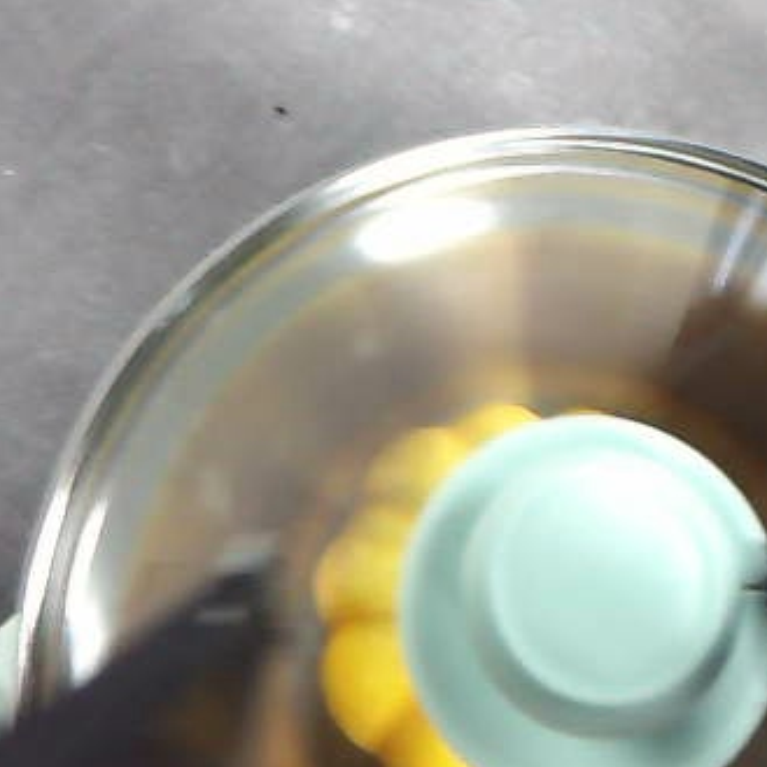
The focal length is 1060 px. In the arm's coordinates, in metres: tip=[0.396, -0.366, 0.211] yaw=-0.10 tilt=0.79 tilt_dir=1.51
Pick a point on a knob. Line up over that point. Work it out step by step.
Knob: pixel (595, 609)
Where the gripper would land: (529, 584)
Error right in the image ≈ 0.007 m
Error up in the image ≈ -0.004 m
Image right, in the arm's axes = (cos(yaw), sin(yaw)) = (cos(-0.10), sin(-0.10)) = (0.995, -0.100)
Image up, in the arm's axes = (-sin(yaw), cos(yaw)) = (0.100, 0.995)
Move = error right × image right + error up × image up = 0.007 × (0.995, -0.100) + (-0.004) × (0.100, 0.995) = (0.007, -0.005) m
Target = tip + move = (0.396, -0.366) + (0.007, -0.005) = (0.403, -0.371) m
Length of the move = √(0.007² + (-0.005)²) = 0.009 m
Lined up already (within 0.02 m)? 0.009 < 0.02, so yes
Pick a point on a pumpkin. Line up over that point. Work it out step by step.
Pumpkin: pixel (367, 667)
Where the gripper would land: (529, 584)
Error right in the image ≈ -0.025 m
Error up in the image ≈ -0.004 m
Image right, in the arm's axes = (cos(yaw), sin(yaw)) = (cos(-0.10), sin(-0.10)) = (0.995, -0.100)
Image up, in the arm's axes = (-sin(yaw), cos(yaw)) = (0.100, 0.995)
Move = error right × image right + error up × image up = -0.025 × (0.995, -0.100) + (-0.004) × (0.100, 0.995) = (-0.025, -0.001) m
Target = tip + move = (0.396, -0.366) + (-0.025, -0.001) = (0.371, -0.367) m
Length of the move = √((-0.025)² + (-0.001)²) = 0.025 m
Lined up already (within 0.02 m)? 0.025 ≥ 0.02, so no
